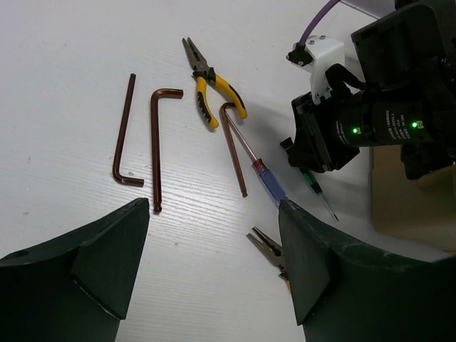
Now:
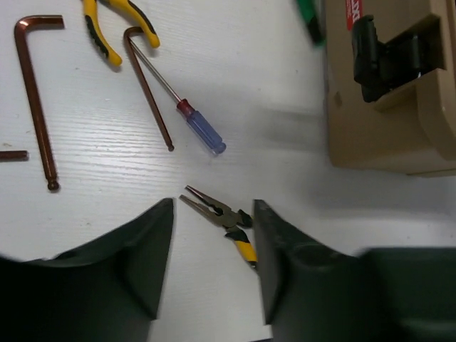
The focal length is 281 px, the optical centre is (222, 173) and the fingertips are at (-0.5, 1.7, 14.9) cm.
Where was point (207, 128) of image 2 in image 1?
[274, 184]
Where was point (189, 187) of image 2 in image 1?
[256, 228]
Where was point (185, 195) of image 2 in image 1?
[252, 234]
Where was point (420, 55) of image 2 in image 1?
[454, 149]
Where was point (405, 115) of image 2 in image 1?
[443, 195]
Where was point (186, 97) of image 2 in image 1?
[261, 157]
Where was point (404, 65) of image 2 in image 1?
[441, 154]
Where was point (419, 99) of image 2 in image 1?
[454, 182]
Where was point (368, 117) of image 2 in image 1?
[410, 192]
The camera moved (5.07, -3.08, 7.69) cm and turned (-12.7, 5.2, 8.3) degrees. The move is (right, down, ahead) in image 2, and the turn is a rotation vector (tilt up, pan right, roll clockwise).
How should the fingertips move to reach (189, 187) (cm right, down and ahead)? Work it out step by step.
Match in image 1: (256, 228)
Lens distortion: small
Without the rotation = (256, 228) rotated by (12.7, -5.2, -8.3) degrees = (233, 162)
Shift in x = 233 − 189 = 44 px
Pixels from centre = 233 − 222 = 11 px
Depth = (focal length × move right − pixels from centre × move ahead) ÷ shift = (281 × 5.07 − 11 × 7.69) ÷ 44 = (1424.67 − 84.59) ÷ 44 = 1340.08 ÷ 44 = 30.5 cm
Right of the camera = (x − centre x) × depth ÷ focal length = (189 − 222) × 30.5 ÷ 281 = -3.6 cm
Down from the camera = (y − centre y) × depth ÷ focal length = (187 − 173) × 30.5 ÷ 281 = 1.5 cm
Offset = (right, down, depth) − fingertips = (-3.6, 1.5, 30.5) − (-0.5, 1.7, 14.9) = (-3.1, -0.2, 15.6) cm
Between the fingers? no
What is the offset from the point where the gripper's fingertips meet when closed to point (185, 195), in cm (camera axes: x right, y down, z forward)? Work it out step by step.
Match in image 1: (252, 234)
Lens distortion: small
Without the rotation = (252, 234) rotated by (12.7, -5.2, -8.3) degrees = (230, 168)
Shift in x = 230 − 185 = 45 px
Pixels from centre = 230 − 222 = 8 px
Depth = (focal length × move right − pixels from centre × move ahead) ÷ shift = (281 × 5.07 − 8 × 7.69) ÷ 45 = (1424.67 − 61.52) ÷ 45 = 1363.15 ÷ 45 = 30.3 cm
Right of the camera = (x − centre x) × depth ÷ focal length = (185 − 222) × 30.3 ÷ 281 = -4.0 cm
Down from the camera = (y − centre y) × depth ÷ focal length = (195 − 173) × 30.3 ÷ 281 = 2.4 cm
Offset = (right, down, depth) − fingertips = (-4.0, 2.4, 30.3) − (-0.5, 1.7, 14.9) = (-3.5, 0.7, 15.4) cm
Between the fingers? no
